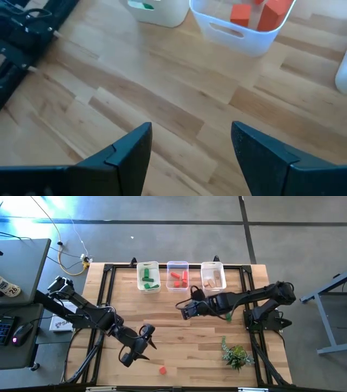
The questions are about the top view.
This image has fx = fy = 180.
<question>How far forward of the tool tip is the bins seen at (235, 39), along the tool axis? No need to be exact.</question>
<answer>0.20m</answer>
<question>For alignment with the bins seen at (235, 39), would you move the gripper left or right?</question>
<answer>Right</answer>
